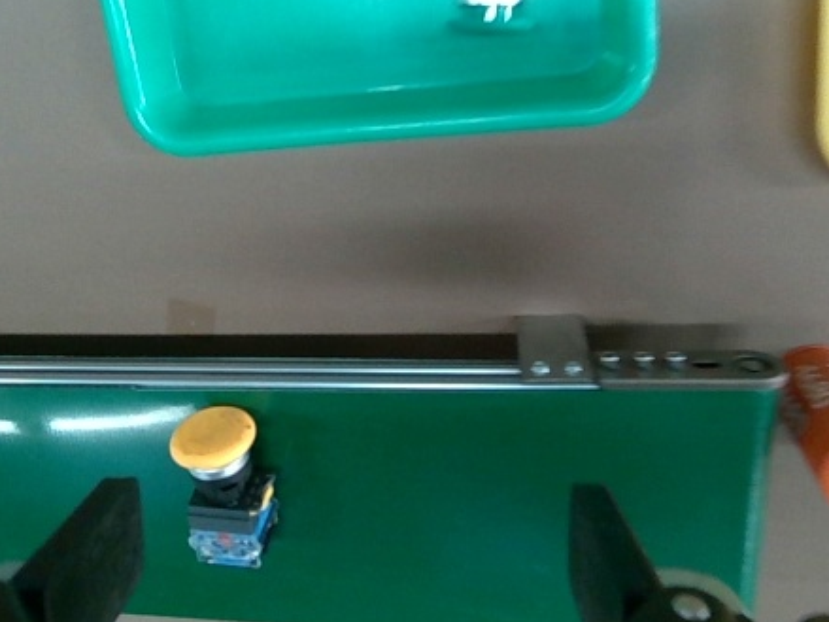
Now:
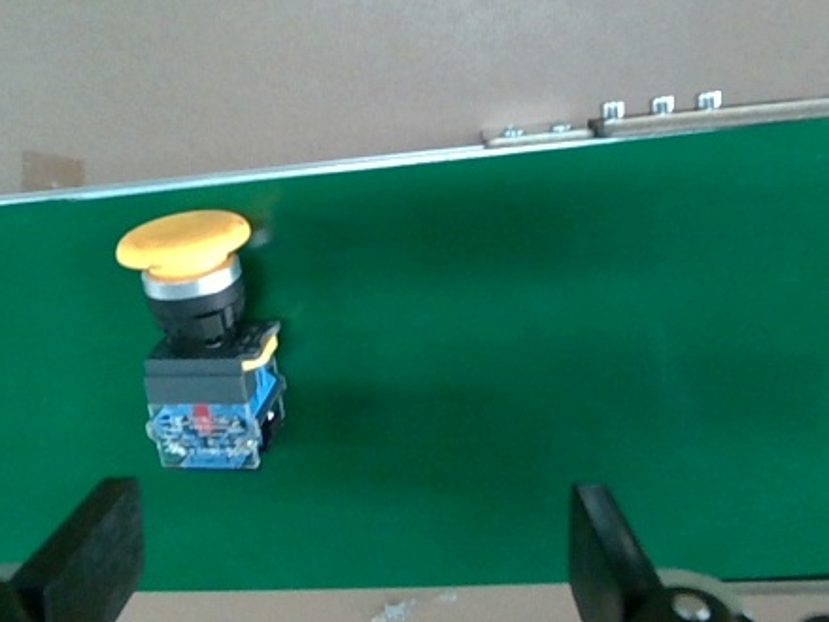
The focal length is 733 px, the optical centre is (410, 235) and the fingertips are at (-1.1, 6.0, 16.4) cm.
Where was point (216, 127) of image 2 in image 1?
[308, 298]
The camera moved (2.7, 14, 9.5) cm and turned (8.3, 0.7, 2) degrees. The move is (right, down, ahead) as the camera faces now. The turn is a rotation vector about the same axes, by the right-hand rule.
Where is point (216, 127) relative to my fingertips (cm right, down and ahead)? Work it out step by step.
Match in image 1: (308, 298)
Lens distortion: small
With the camera's turn undone = (308, 298) rotated by (-8.3, -0.7, -2) degrees = (301, 411)
Disparity in y = 411 - 127 = 284 px
Pixels from centre = 411 - 235 = 176 px
Depth = (focal length * move down - pixels from centre * move ahead) / disparity = (733 * 14 - 176 * 9.5) / 284 = (10262 - 1672) / 284 = 8590 / 284 = 30.2 cm
Right of the camera = (x - centre x) * depth / focal length = (216 - 410) * 30.2 / 733 = -8.0 cm
Down from the camera = (y - centre y) * depth / focal length = (127 - 235) * 30.2 / 733 = -4.4 cm
Offset = (right, down, depth) - fingertips = (-8.0, -4.4, 30.2) - (-1.1, 6.0, 16.4) = (-6.9, -10.4, 13.8) cm
Is that point where the fingertips would close? no
